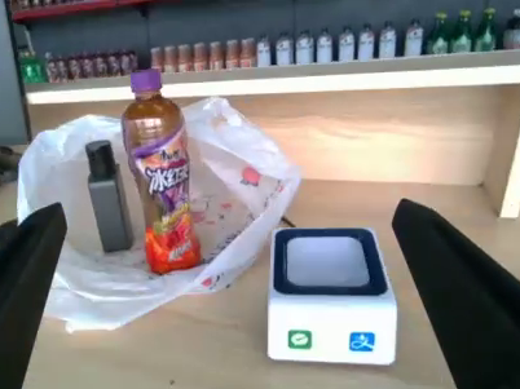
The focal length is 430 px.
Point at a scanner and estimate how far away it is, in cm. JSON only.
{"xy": [330, 308], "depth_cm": 32.9}
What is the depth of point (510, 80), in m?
0.462
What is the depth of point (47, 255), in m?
0.107
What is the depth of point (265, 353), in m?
0.369
